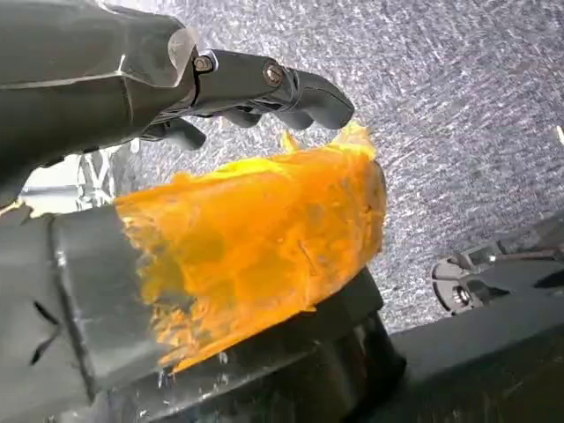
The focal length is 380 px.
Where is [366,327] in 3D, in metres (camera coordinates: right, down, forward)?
(0.022, 0.030, 0.100)

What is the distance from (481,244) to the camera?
48.0 cm

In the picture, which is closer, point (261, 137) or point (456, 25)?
point (456, 25)

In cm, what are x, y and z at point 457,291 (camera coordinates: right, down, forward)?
(20.3, 9.3, 45.2)

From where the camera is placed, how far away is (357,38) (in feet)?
1.825

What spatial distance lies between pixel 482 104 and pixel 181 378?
49.7cm

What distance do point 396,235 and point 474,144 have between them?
0.156 meters

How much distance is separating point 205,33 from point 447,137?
52.1 cm

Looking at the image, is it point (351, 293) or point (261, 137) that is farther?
point (261, 137)

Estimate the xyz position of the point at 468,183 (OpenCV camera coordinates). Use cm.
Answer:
(23.0, -3.4, 48.5)

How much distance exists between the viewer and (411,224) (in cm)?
53.6

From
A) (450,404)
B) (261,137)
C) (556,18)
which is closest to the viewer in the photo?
(450,404)

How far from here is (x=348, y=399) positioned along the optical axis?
0.293 feet

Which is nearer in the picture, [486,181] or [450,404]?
[450,404]

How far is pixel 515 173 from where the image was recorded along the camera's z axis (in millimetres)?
454

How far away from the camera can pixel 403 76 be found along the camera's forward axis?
52.1 cm

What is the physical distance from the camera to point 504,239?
18.27 inches

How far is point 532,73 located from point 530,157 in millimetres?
92

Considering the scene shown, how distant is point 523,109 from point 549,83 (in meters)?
0.033

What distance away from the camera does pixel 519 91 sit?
0.445 m

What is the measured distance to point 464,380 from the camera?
0.293 ft

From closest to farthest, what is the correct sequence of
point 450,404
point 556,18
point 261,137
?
point 450,404 < point 556,18 < point 261,137

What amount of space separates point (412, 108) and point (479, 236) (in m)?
0.186
